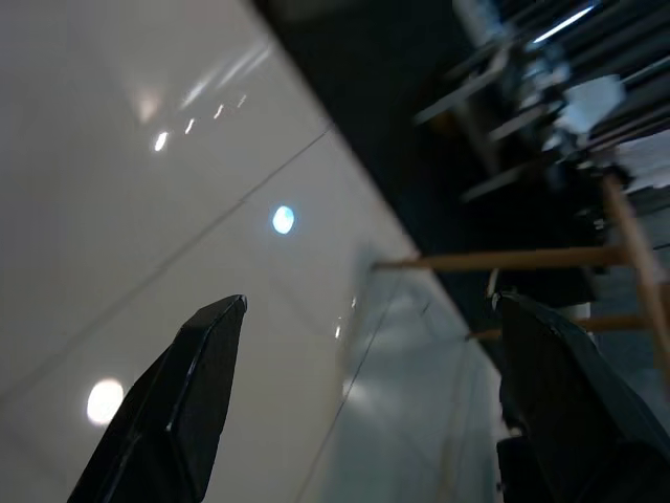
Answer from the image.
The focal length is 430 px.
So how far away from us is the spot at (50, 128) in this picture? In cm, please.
85.7 centimetres.
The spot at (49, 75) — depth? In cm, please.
88.2 centimetres.
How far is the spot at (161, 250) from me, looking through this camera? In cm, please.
95.7 centimetres.
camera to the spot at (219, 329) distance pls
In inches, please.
3.5 inches.
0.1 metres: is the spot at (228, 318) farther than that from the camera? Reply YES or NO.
NO.
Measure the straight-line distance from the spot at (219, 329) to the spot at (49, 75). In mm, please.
1038 millimetres.
